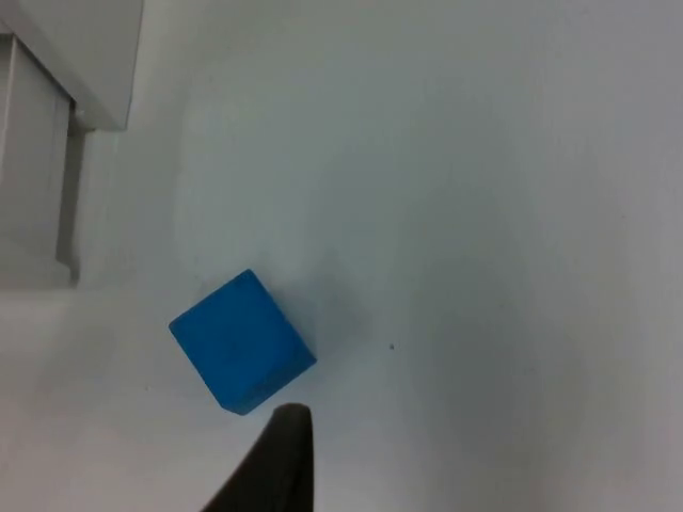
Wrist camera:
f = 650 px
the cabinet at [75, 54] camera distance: 34 centimeters
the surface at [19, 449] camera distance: 35 centimeters
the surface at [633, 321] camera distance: 35 centimeters
